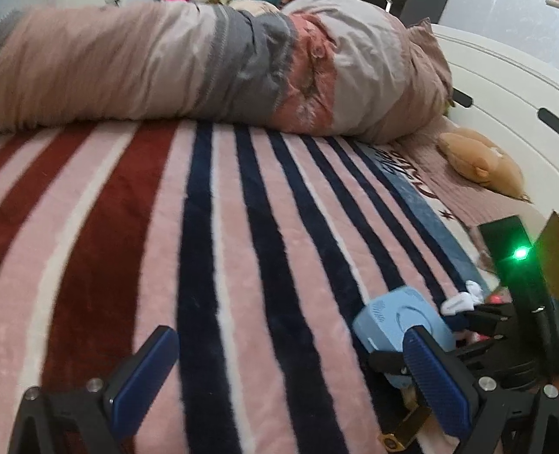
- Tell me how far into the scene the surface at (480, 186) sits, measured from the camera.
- 462 mm.
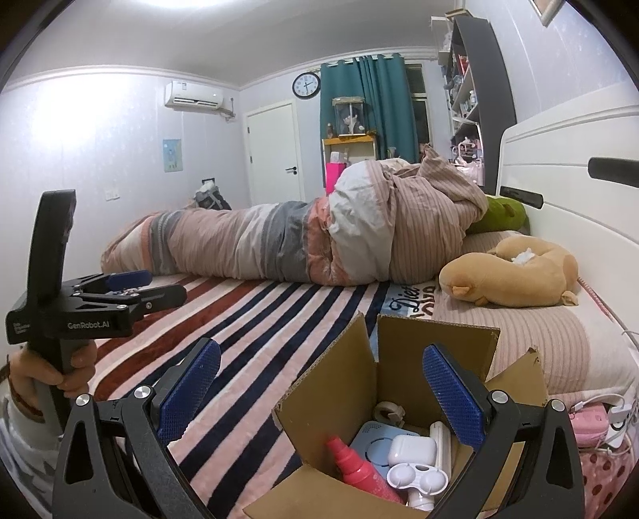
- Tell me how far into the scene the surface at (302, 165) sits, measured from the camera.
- 3075 mm.
